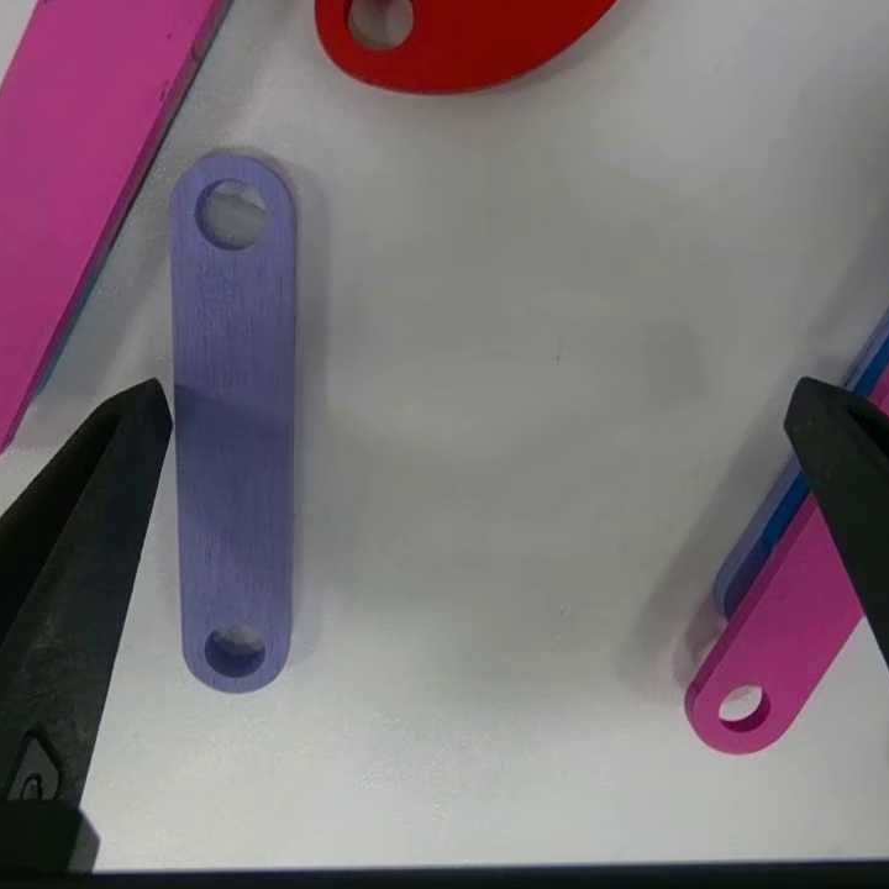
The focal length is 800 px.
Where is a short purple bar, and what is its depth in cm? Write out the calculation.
Location: (236, 432)
Edge pixels: (233, 153), (233, 693)
Size in the image = 693 - 153 = 540 px
Physical size ~ 8.8 cm
Distance from the camera = focal length * physical size / size in the image = 800 * 8.8 / 540 = 13.0 cm
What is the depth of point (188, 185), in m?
0.12
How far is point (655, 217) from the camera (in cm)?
12.9
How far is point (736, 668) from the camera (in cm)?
14.0
